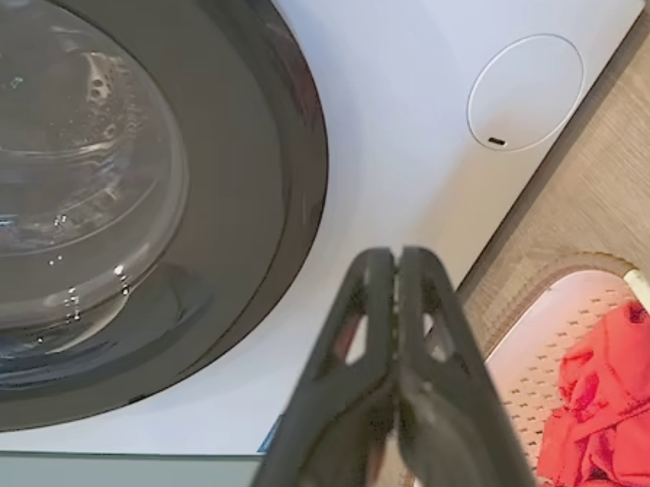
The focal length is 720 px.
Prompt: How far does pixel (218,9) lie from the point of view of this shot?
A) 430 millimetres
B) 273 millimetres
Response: A)

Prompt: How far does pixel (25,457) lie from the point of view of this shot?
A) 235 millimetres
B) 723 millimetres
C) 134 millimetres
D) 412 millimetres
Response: B)

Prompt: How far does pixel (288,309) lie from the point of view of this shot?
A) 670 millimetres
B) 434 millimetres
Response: A)

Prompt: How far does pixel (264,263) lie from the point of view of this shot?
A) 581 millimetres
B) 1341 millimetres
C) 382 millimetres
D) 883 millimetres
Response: A)

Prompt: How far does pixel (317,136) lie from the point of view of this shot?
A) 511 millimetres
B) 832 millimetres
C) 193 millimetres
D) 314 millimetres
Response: A)

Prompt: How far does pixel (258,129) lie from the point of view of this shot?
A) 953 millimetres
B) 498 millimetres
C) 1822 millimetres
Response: B)

